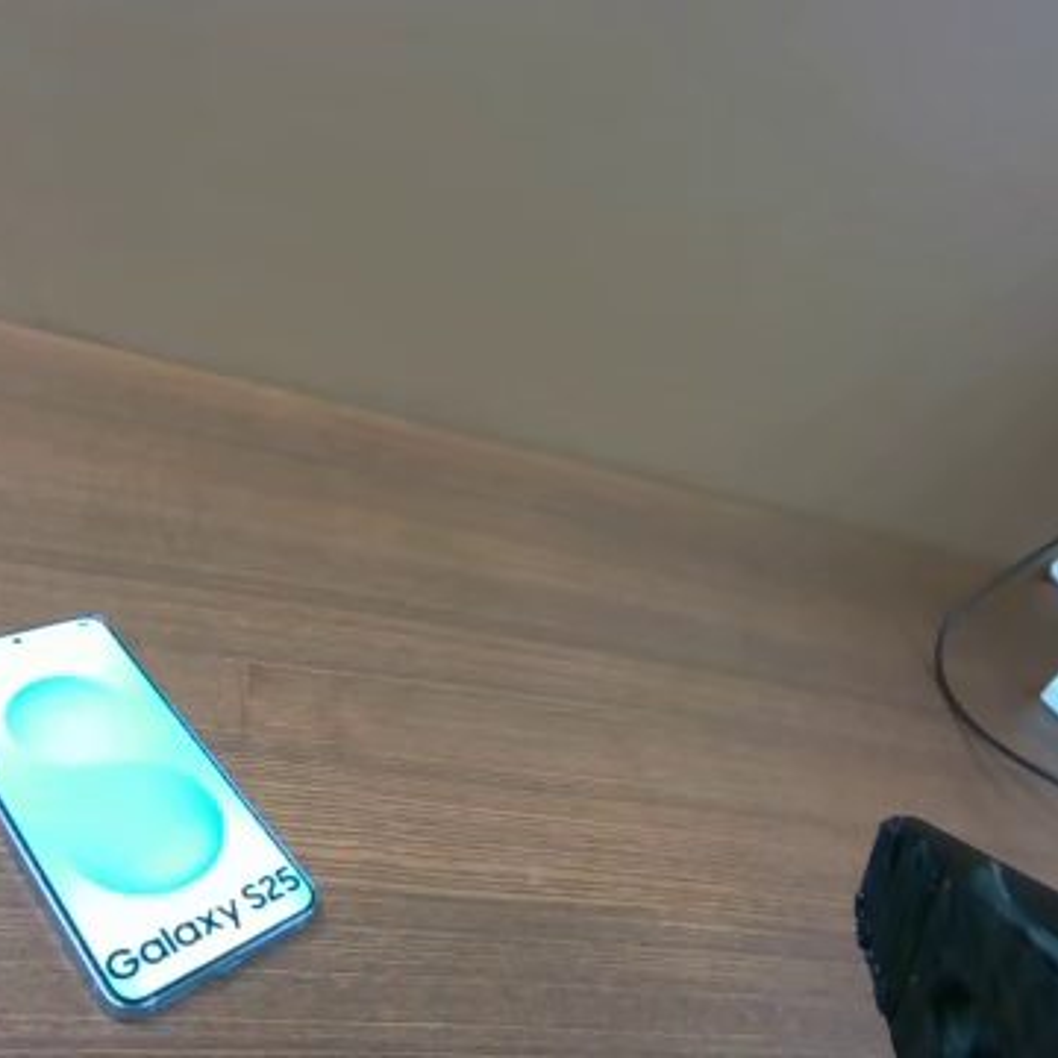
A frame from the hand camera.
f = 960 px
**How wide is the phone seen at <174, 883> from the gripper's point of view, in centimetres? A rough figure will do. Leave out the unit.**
7

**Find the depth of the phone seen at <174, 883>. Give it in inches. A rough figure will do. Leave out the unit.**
11

